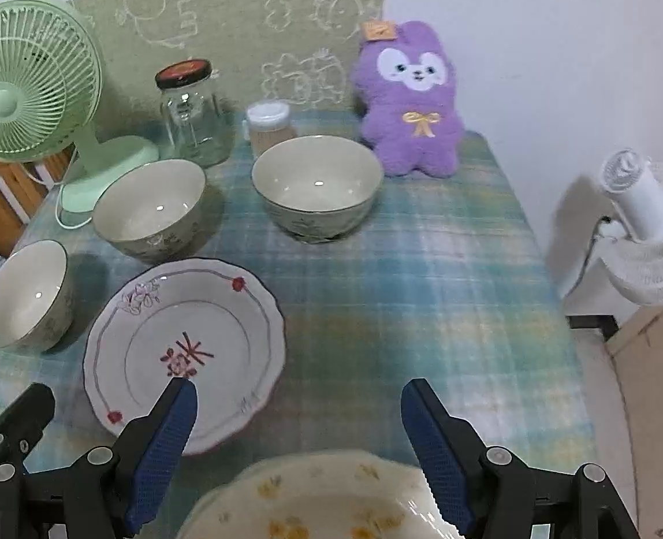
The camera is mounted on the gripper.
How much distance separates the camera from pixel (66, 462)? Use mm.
209
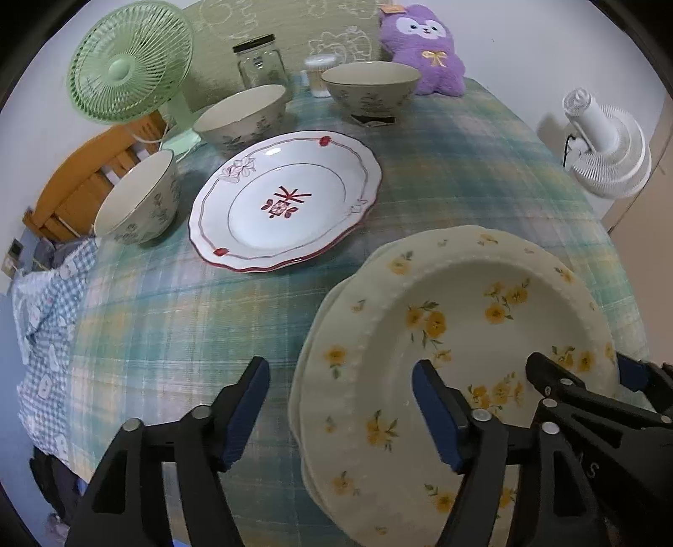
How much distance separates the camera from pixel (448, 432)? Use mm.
71
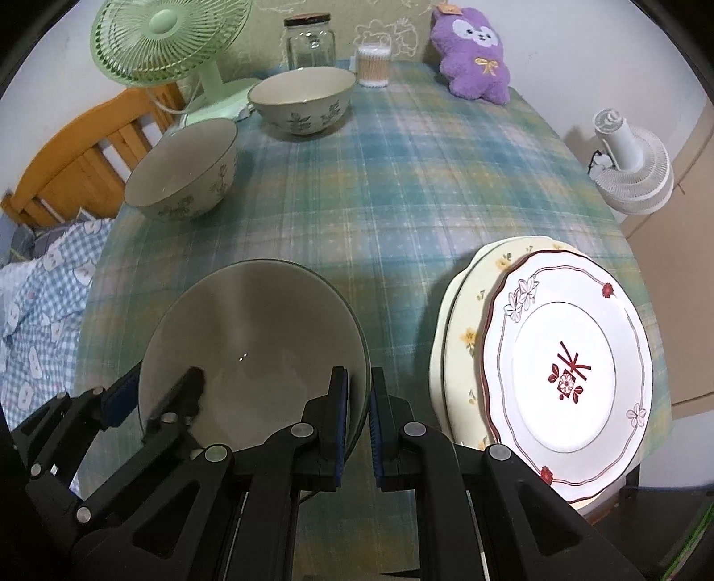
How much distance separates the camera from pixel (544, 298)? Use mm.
165
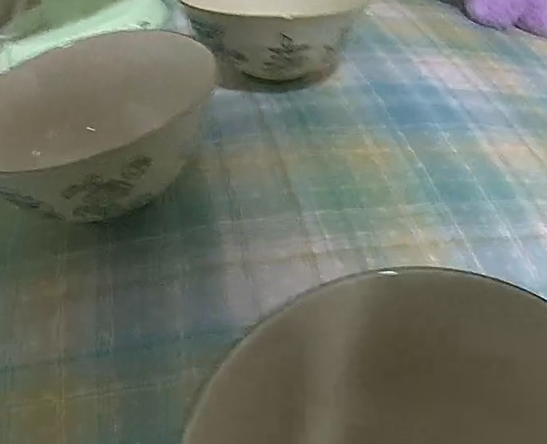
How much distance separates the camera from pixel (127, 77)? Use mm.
252
